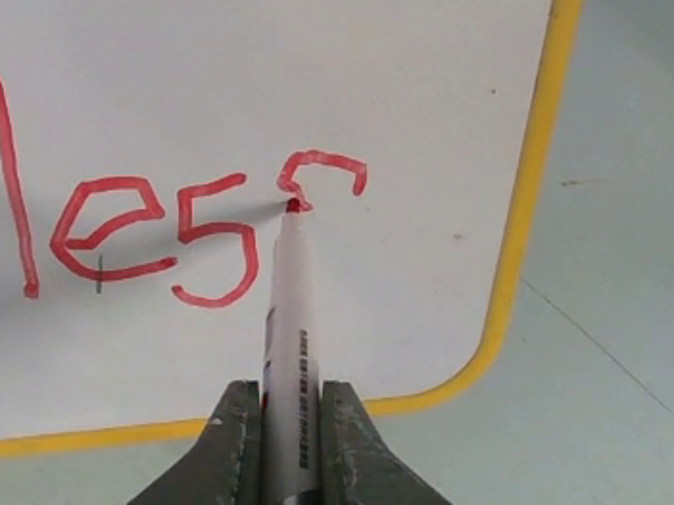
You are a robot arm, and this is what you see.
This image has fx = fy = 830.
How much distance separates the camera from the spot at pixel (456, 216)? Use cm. 19.9 cm.
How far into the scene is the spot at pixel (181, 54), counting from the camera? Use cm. 16.5 cm.
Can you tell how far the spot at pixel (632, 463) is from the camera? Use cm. 27.2 cm.
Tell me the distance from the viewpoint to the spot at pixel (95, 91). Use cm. 16.5 cm.
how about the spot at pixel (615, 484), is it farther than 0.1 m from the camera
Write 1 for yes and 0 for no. 1
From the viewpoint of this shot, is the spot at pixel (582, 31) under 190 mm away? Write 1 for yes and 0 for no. 0
